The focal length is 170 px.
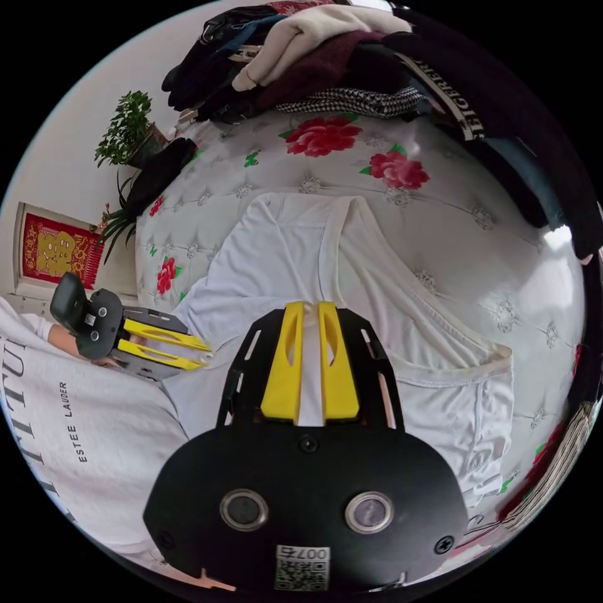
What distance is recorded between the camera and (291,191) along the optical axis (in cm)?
19.5

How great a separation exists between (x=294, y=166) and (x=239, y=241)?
133 millimetres

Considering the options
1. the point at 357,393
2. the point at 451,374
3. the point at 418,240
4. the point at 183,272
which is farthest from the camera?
the point at 183,272

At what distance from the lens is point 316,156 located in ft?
0.624

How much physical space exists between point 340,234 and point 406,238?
6.6 cm

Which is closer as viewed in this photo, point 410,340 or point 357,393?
point 357,393

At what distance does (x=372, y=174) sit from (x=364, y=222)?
0.072 metres

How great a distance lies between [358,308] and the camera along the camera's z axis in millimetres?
155

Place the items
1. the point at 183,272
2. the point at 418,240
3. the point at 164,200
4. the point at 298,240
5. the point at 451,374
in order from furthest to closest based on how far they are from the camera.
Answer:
1. the point at 164,200
2. the point at 183,272
3. the point at 298,240
4. the point at 418,240
5. the point at 451,374

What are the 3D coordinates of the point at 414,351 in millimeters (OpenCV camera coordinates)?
(99, 38, 134)

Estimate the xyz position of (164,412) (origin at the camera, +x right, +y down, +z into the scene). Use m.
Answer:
(-0.218, 0.165, 0.199)

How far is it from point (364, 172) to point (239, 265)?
7.48 inches

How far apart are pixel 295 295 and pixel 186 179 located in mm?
425

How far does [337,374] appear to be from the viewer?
0.071m

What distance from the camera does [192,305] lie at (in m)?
0.215

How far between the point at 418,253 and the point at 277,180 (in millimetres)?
202

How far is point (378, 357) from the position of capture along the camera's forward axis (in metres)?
0.075

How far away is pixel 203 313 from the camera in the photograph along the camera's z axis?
0.683 feet

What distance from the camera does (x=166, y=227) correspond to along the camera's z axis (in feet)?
0.975

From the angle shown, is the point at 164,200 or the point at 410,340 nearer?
the point at 410,340

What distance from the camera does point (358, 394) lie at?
0.063 metres

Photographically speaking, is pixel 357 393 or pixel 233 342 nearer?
pixel 357 393

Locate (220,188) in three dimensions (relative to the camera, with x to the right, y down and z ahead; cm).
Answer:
(-14.3, -21.0, 24.6)
